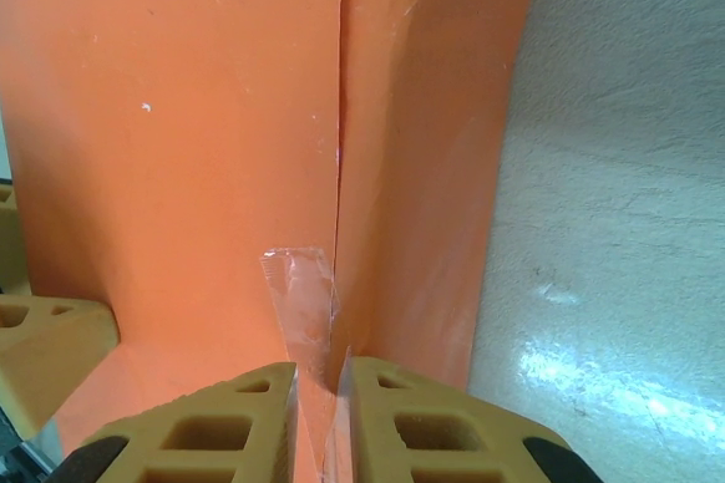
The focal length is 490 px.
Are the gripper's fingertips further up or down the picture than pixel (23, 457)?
Up.
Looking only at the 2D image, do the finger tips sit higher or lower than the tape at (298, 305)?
Lower.
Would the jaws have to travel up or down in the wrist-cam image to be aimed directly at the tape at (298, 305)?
Up.
